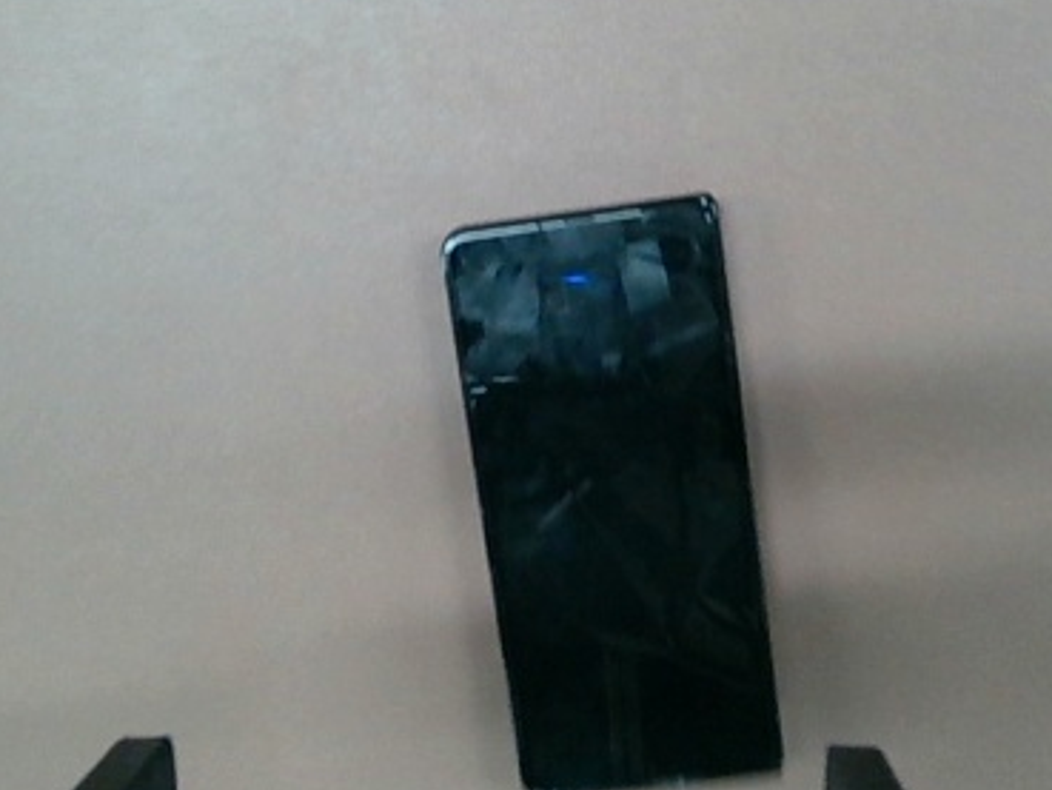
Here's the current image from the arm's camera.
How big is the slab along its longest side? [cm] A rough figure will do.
roughly 15 centimeters
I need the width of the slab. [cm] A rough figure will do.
roughly 7 centimeters
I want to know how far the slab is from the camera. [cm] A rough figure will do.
roughly 28 centimeters
